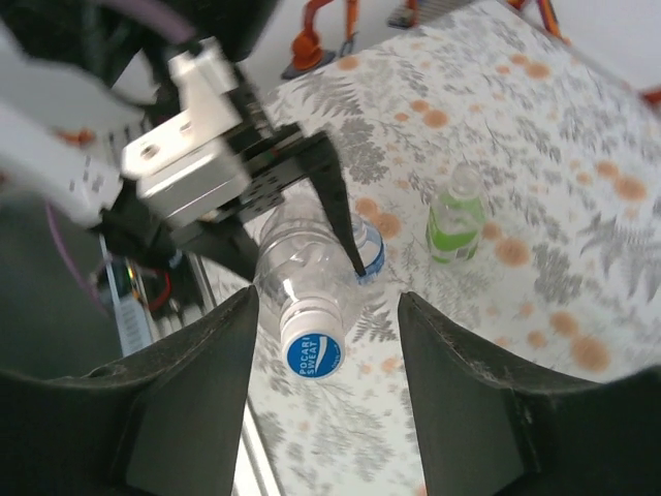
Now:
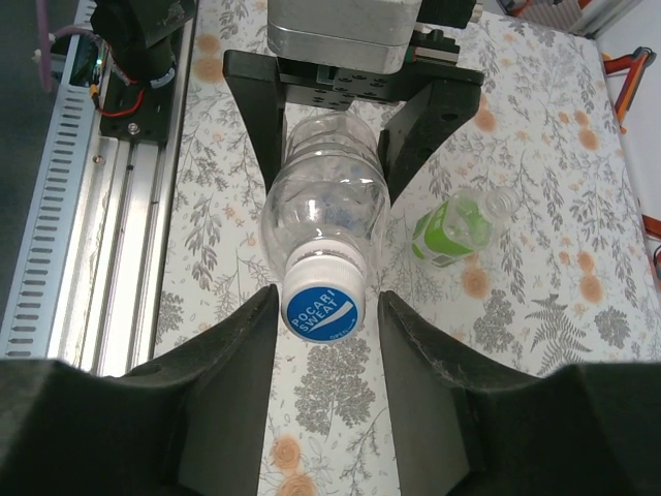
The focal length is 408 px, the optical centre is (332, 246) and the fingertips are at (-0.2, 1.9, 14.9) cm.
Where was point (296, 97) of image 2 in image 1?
[247, 217]
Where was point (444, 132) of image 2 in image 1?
[333, 178]
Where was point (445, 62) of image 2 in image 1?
[296, 141]
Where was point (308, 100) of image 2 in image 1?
[254, 214]
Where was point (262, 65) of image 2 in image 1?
[189, 229]
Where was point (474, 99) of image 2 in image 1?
[328, 150]
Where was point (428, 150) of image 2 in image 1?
[340, 192]
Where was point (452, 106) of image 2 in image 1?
[321, 163]
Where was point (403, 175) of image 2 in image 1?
[341, 219]
